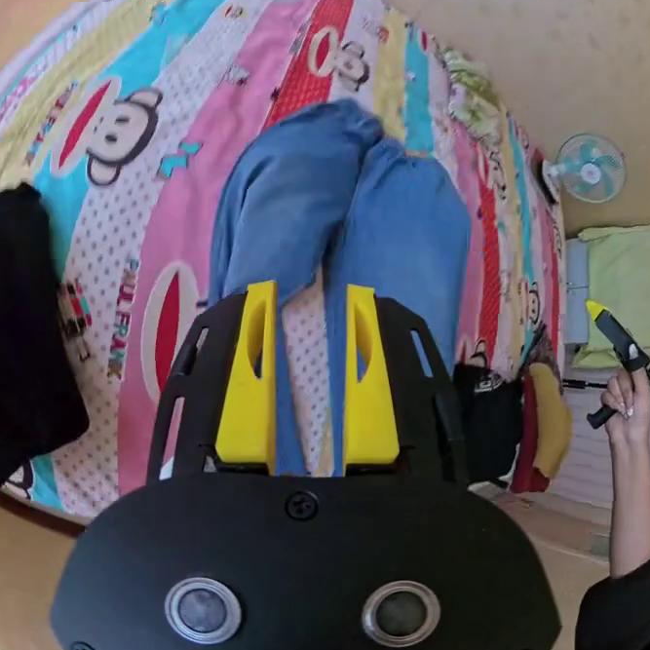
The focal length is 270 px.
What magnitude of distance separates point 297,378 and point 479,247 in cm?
61.6

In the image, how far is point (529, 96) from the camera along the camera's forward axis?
0.761 metres

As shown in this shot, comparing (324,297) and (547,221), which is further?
(547,221)

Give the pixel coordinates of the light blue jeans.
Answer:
(351, 224)

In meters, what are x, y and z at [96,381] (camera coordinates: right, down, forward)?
(-0.318, 0.089, 0.304)

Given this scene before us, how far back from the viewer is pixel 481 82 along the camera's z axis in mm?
669

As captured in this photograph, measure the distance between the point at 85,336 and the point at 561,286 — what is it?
160.3cm

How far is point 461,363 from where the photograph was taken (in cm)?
63.0

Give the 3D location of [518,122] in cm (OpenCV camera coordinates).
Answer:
(99.4, -97.4, 92.3)

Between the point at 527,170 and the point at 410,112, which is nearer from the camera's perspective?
the point at 410,112

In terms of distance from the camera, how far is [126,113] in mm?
284

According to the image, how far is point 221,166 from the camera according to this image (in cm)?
37.4

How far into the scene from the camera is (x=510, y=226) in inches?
30.85

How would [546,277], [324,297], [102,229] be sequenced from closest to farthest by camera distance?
[102,229], [324,297], [546,277]

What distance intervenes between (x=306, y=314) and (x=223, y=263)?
0.154 metres

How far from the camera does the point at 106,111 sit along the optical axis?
0.874 ft

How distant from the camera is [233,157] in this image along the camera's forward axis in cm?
38.1

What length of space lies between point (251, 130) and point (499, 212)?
2.622ft
